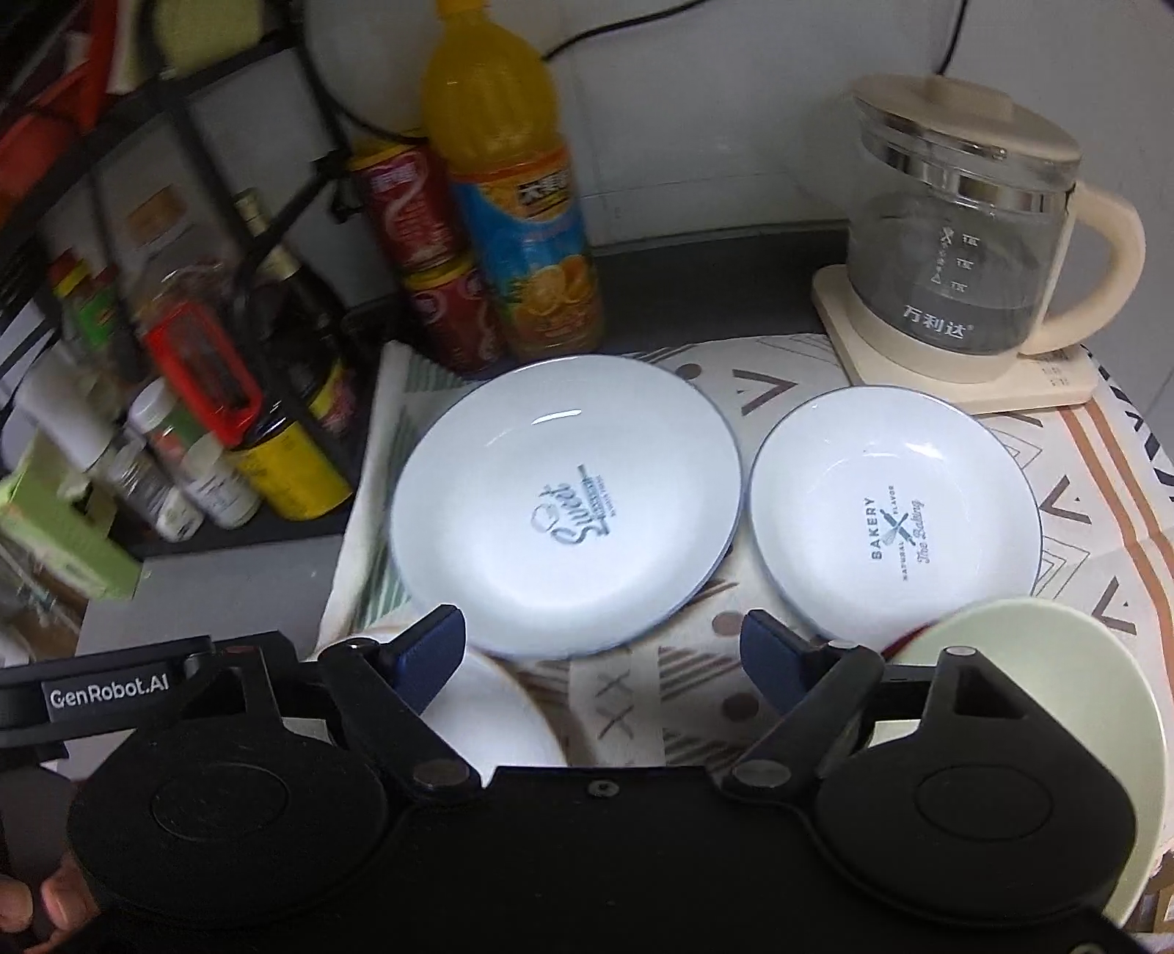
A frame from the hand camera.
Input: Am I right that the large plate located at (x=569, y=505) is wider than 0.1m? True or false?
Output: True
Input: Measure how far the large plate located at (x=569, y=505) and the orange juice bottle located at (x=491, y=107) are from each other.
Output: 0.238m
